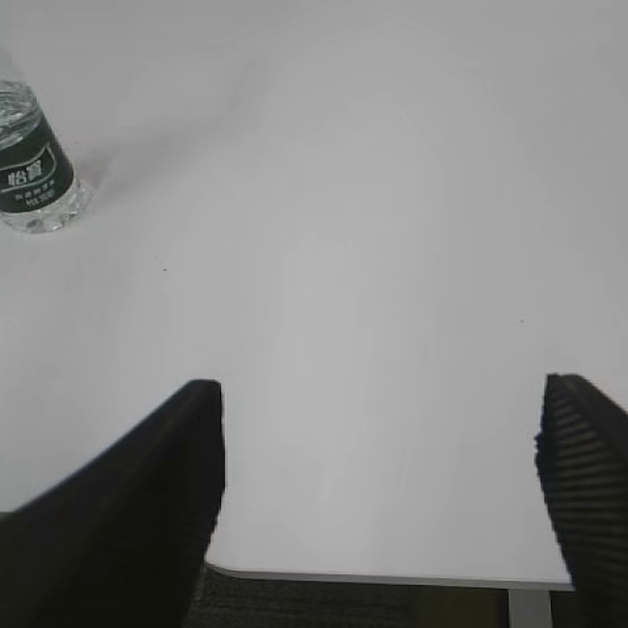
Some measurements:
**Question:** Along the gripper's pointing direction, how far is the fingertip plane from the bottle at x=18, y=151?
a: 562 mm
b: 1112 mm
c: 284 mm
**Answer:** c: 284 mm

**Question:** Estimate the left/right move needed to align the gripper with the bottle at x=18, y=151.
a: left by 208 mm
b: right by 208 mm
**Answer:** a: left by 208 mm

